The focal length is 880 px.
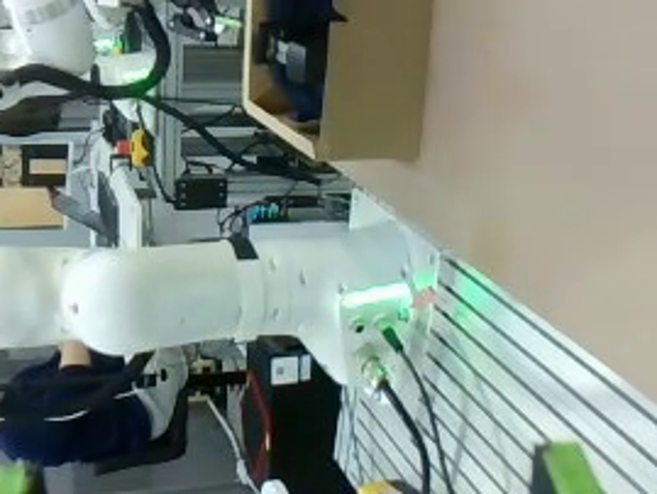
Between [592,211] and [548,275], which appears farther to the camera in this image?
[548,275]

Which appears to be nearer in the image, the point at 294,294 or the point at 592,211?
the point at 592,211

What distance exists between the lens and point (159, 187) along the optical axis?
255.3 centimetres

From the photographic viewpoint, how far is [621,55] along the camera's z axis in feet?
1.474

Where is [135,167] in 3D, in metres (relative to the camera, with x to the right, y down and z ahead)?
(-0.595, -0.247, 2.659)

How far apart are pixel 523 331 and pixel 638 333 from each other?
0.347 m

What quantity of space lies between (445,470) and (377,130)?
0.446 m

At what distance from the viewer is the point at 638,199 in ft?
1.467

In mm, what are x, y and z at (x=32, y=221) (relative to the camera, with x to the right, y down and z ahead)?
(-1244, -109, 3555)

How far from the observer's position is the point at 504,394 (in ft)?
2.732

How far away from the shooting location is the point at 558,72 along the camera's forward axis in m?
0.502

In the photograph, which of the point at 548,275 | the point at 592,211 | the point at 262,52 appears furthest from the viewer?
the point at 262,52

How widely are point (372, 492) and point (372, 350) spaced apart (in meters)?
0.177

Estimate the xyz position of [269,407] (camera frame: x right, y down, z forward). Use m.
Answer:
(-0.161, 0.450, 2.432)

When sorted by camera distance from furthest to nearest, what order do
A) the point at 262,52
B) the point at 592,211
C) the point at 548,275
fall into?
the point at 262,52 > the point at 548,275 > the point at 592,211

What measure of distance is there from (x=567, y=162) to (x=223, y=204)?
219.8 centimetres

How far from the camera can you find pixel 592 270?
488 millimetres

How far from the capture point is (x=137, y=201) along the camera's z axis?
2.664m

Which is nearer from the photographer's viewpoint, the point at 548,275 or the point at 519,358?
the point at 548,275

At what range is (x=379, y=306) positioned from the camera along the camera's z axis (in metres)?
0.966

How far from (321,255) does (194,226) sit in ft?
5.893

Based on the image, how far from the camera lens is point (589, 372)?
27.76 inches

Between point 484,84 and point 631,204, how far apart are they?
0.545 ft
